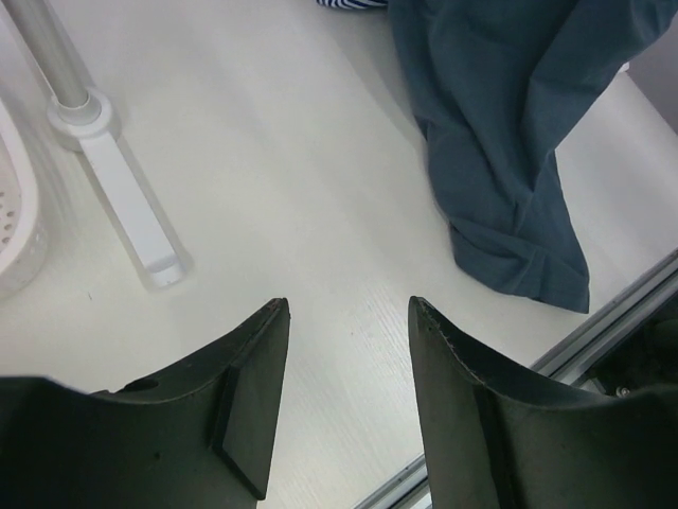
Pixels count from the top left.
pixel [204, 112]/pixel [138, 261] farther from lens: pixel [204, 112]
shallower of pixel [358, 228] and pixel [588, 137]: pixel [358, 228]
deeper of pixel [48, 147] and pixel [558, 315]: pixel [558, 315]
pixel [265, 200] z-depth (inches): 17
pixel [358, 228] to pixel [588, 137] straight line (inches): 14
